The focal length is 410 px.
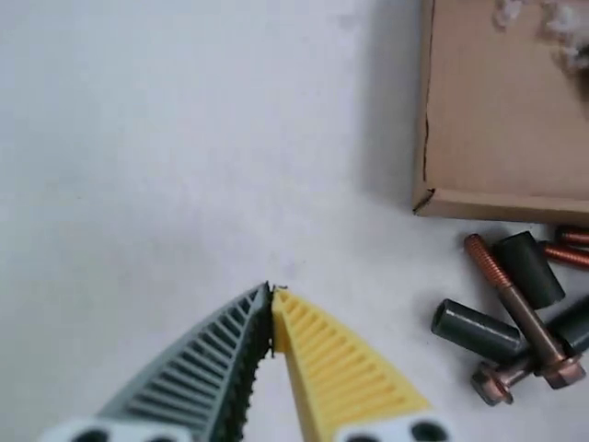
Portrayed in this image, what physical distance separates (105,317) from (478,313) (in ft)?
0.61

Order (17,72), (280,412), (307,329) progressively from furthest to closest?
(17,72), (280,412), (307,329)

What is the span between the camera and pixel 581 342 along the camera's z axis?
0.18m

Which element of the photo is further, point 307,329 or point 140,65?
point 140,65

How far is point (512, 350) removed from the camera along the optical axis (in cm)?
18.4

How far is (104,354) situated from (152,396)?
152 millimetres

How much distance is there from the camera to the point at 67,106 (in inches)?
9.79

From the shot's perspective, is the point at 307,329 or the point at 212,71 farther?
the point at 212,71

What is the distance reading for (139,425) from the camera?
7.6 centimetres

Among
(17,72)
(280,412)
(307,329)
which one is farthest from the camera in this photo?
(17,72)

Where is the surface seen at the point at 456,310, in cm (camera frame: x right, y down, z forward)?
(7.4, 4.1, 19.0)

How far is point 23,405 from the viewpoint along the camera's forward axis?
21.2 cm

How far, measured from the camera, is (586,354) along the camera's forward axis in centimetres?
19.7

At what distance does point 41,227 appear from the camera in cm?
23.3

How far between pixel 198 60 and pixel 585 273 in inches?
9.32

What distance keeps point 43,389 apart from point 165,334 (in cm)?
6.8

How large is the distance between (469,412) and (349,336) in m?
0.13

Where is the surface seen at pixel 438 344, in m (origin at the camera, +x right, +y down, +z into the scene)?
(0.069, 0.059, 0.201)

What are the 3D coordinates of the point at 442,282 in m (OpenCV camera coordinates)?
(0.073, 0.030, 0.207)

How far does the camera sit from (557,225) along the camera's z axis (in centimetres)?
20.6

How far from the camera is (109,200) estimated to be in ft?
0.76

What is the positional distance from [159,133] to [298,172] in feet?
0.28

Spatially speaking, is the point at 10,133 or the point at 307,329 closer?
the point at 307,329
